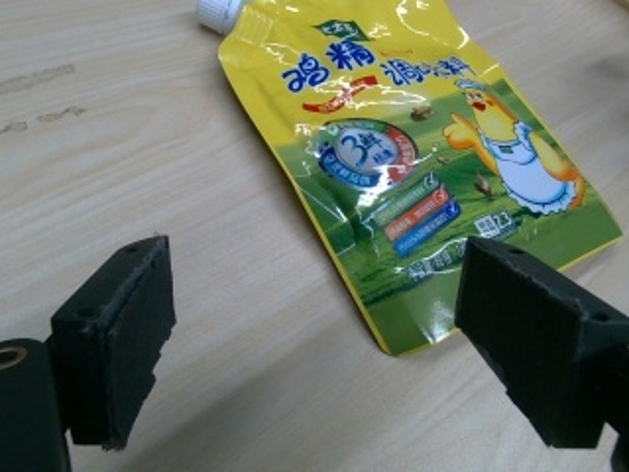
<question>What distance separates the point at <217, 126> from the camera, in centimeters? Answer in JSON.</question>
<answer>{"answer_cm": 19.4}</answer>
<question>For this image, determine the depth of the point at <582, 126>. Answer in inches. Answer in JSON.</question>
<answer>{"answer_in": 10.5}</answer>
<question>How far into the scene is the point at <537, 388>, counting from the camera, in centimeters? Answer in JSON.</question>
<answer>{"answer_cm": 8.0}</answer>
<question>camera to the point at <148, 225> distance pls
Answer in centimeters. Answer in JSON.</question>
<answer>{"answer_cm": 16.1}</answer>
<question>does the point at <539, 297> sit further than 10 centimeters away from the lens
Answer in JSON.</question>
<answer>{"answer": false}</answer>
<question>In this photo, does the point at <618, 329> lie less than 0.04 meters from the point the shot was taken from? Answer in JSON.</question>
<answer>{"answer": false}</answer>
